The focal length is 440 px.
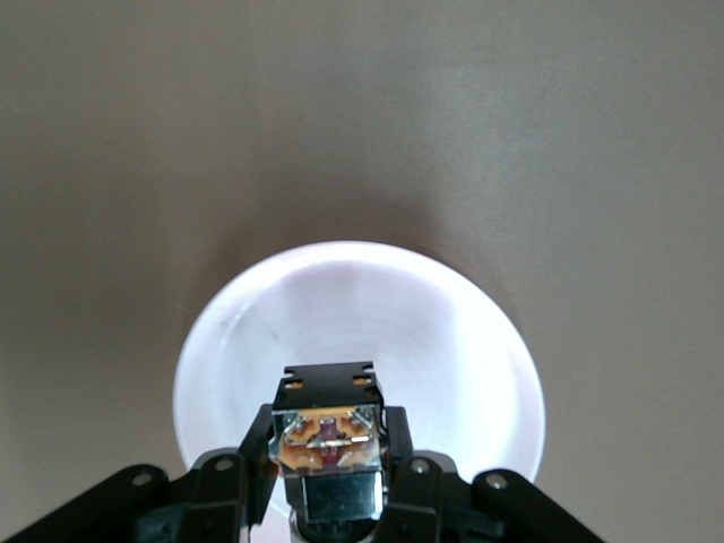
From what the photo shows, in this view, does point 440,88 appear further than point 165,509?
Yes

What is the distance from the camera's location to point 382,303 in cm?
21.6

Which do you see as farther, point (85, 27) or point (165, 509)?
point (85, 27)

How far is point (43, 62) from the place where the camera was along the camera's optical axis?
0.217 metres

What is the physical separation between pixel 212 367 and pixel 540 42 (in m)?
0.223

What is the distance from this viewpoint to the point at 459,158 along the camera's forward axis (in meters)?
0.206

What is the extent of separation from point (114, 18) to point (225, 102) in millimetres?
66

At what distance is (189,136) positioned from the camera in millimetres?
217

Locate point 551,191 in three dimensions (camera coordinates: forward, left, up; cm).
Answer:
(20.5, -8.8, 3.8)

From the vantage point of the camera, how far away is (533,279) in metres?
0.213

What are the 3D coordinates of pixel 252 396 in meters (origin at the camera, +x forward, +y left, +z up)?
(0.236, 0.061, -0.066)

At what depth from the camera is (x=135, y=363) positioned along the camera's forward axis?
0.244 meters

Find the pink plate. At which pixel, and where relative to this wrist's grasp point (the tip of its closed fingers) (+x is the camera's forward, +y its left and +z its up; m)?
(453, 339), offset (0.052, -0.054, 0.027)

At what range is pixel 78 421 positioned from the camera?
0.838 feet

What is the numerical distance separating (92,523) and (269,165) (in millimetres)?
162

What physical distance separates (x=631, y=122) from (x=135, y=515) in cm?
23.4

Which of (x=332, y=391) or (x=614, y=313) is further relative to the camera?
(x=614, y=313)

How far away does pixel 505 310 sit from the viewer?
0.715 ft
